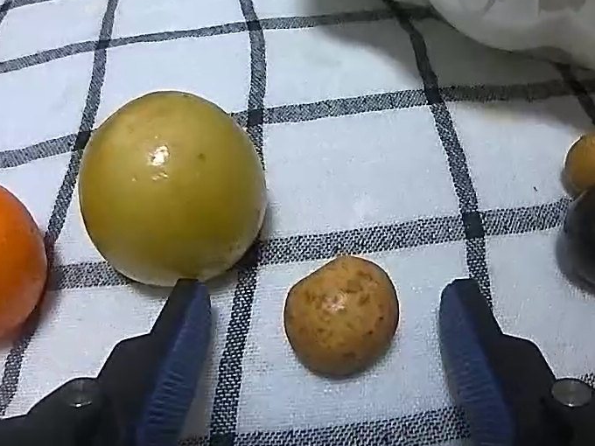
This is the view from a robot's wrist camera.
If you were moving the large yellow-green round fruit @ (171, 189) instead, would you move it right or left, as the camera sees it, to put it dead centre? right
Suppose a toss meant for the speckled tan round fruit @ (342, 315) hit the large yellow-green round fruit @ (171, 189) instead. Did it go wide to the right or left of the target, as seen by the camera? left
